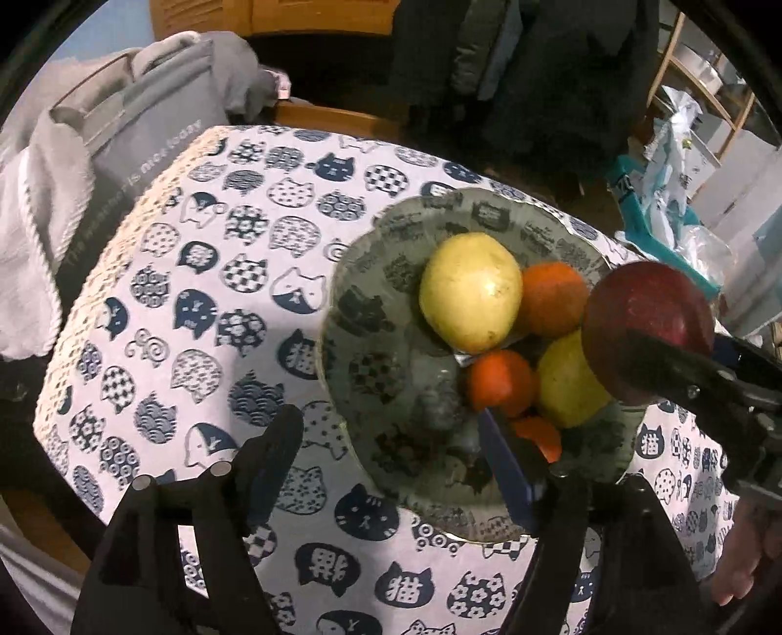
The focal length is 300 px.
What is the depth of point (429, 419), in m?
0.20
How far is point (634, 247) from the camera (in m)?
0.37
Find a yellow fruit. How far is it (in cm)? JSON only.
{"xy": [470, 281], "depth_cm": 17.1}
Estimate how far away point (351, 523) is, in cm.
15.7
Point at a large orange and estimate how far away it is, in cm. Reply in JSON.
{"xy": [555, 296], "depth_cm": 18.1}
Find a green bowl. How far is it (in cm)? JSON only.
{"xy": [392, 378], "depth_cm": 20.6}
